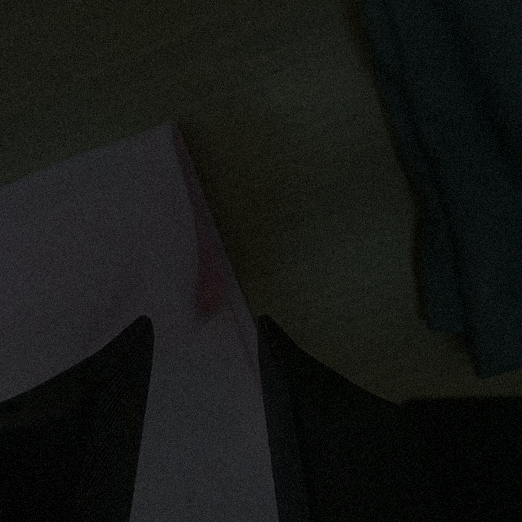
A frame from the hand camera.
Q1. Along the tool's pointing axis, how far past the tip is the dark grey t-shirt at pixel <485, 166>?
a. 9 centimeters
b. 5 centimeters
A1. b

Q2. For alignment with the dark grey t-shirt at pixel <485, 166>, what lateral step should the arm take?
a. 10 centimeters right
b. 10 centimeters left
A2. a

